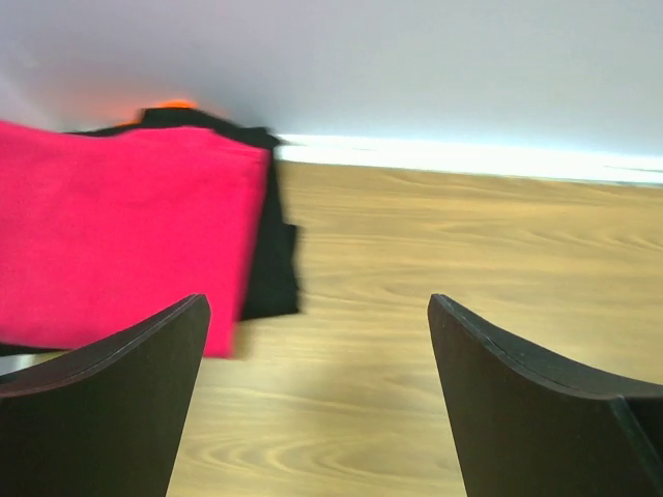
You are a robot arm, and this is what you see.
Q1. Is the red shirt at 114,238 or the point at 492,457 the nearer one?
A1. The point at 492,457

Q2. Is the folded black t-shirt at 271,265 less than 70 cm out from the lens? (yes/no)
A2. Yes

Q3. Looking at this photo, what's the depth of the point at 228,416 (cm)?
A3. 39.1 cm

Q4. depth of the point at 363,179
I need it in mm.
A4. 463 mm

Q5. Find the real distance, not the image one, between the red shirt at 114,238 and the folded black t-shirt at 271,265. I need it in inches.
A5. 5.6 in

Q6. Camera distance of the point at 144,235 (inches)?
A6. 14.0 in

